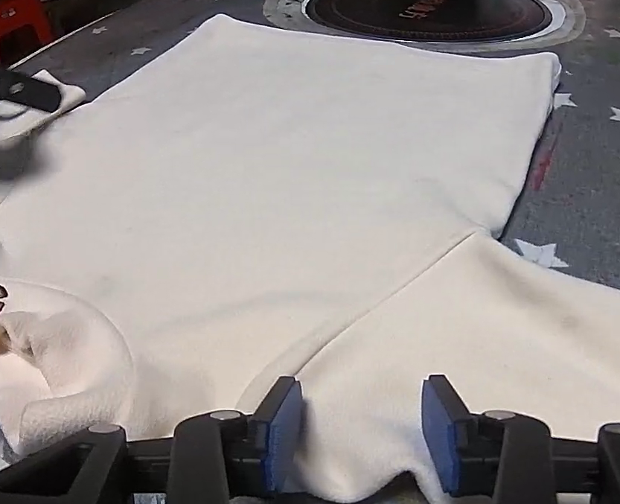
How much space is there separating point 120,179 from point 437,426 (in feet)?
0.716

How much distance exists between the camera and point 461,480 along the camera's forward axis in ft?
0.302

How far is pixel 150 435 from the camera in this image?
0.143m

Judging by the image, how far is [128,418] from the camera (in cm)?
14.4

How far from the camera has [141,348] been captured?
0.579ft

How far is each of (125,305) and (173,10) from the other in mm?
444

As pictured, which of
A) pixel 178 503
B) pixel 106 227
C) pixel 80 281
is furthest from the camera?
pixel 106 227

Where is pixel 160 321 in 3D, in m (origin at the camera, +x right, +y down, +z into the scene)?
(-0.055, 0.025, 0.198)

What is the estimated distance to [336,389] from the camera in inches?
6.06

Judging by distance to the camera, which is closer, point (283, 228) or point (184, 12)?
point (283, 228)

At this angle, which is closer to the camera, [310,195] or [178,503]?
[178,503]

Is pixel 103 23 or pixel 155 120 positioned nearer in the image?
pixel 155 120

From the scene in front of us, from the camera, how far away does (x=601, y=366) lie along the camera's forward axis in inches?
5.70

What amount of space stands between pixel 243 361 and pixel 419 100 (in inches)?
7.92

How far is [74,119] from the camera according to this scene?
0.330 metres

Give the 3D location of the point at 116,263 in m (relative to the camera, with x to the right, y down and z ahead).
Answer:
(-0.083, 0.005, 0.226)

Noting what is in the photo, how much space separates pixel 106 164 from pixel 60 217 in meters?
0.046

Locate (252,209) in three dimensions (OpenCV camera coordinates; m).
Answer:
(-0.026, -0.019, 0.244)

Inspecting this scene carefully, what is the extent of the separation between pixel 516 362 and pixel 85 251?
0.184 m

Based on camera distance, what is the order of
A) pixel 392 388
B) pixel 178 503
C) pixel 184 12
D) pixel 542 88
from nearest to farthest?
pixel 178 503 < pixel 392 388 < pixel 542 88 < pixel 184 12

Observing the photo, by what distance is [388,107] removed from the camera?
306 millimetres

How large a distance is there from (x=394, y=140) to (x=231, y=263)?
113mm

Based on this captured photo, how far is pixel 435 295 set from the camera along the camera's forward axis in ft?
0.614
